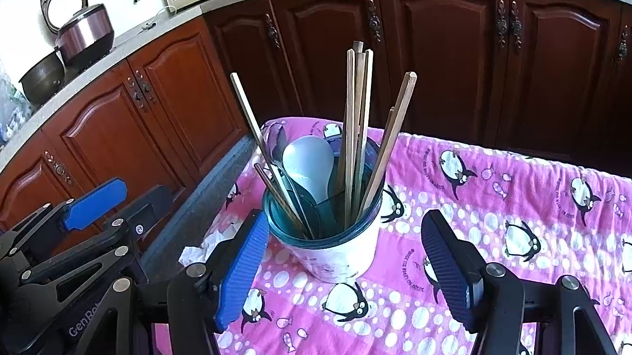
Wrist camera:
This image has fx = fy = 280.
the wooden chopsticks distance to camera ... 25.1cm.
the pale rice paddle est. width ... 5.4cm.
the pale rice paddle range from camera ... 29.5cm.
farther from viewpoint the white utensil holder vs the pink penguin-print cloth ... The pink penguin-print cloth.
